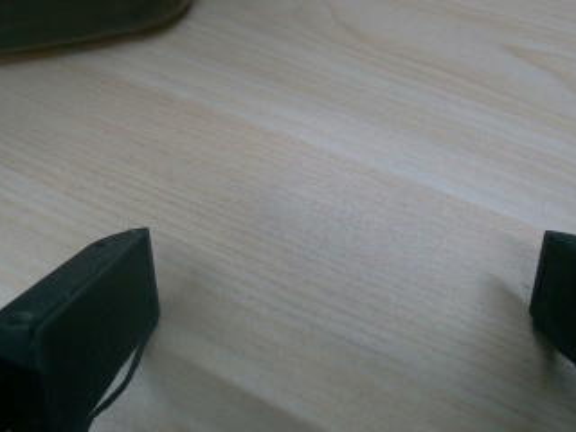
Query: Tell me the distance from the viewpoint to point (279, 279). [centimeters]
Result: 10.2 centimeters
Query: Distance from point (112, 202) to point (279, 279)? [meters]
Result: 0.054 meters
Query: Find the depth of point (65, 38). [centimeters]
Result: 14.4 centimeters
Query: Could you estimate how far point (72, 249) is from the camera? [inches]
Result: 4.3 inches
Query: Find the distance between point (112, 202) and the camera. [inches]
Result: 4.5 inches
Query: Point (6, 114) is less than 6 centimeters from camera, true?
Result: no
